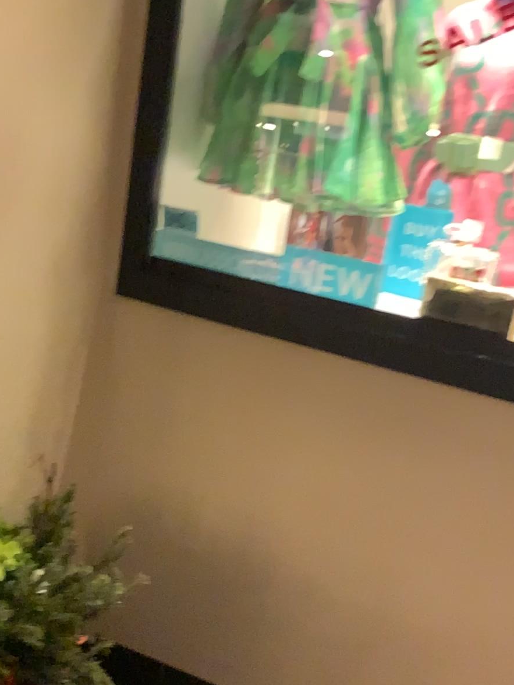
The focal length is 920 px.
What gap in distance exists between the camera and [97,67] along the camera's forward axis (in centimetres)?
204

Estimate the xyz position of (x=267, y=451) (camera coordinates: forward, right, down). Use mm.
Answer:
(2027, 24, 242)

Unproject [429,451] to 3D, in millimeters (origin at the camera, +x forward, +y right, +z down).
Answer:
(1823, 341, 217)

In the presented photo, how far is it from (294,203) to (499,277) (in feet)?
1.71

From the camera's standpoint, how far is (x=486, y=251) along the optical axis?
2.17 metres

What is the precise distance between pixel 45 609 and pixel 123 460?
62 centimetres

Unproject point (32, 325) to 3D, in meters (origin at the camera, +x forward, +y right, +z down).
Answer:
(2.06, -0.50, -0.04)

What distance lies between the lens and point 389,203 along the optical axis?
82.4 inches

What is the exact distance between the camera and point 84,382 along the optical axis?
7.35ft

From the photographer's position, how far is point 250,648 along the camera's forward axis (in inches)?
83.0

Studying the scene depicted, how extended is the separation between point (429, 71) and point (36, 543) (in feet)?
4.34

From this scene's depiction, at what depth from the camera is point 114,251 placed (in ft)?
7.18

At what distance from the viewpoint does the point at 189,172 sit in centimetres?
222

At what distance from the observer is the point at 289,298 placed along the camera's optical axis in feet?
6.45

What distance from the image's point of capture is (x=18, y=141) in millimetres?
1917

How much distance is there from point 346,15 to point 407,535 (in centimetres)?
108

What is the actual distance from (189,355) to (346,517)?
519mm
